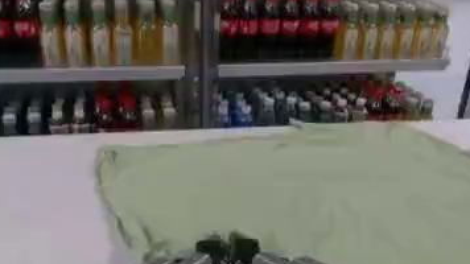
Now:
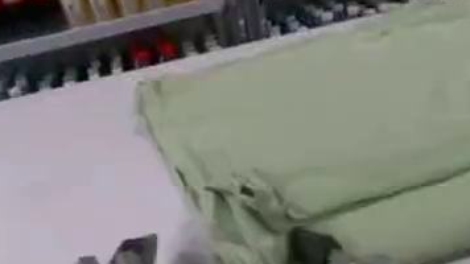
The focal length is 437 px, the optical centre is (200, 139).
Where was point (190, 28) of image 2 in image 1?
[151, 86]
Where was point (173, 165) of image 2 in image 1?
[117, 222]
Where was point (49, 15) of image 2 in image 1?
[28, 52]
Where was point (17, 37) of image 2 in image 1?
out of view
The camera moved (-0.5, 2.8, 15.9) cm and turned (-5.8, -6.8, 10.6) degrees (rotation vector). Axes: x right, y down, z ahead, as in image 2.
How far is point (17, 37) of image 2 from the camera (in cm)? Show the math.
Same point in image 1: out of view, so can't triangulate
Depth by eye ≈ 115.1 cm
